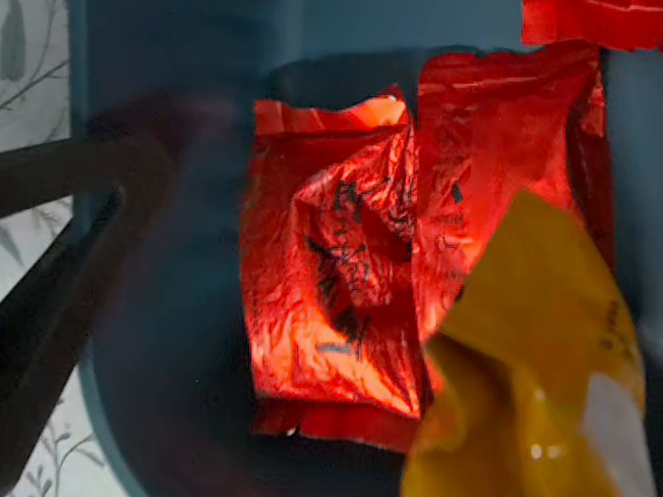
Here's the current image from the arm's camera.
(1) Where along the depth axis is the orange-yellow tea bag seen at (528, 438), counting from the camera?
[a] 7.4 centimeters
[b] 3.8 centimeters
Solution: [a] 7.4 centimeters
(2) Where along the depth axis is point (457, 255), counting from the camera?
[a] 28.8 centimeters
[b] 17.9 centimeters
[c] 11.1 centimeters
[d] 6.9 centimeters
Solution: [b] 17.9 centimeters
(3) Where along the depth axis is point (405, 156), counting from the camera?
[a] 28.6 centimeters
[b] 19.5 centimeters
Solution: [b] 19.5 centimeters
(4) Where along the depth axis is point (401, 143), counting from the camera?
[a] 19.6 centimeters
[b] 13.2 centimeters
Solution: [a] 19.6 centimeters
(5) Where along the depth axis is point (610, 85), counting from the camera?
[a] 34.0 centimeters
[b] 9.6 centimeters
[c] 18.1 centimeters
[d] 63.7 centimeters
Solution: [c] 18.1 centimeters
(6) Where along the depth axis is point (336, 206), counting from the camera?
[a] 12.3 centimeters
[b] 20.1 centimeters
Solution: [b] 20.1 centimeters
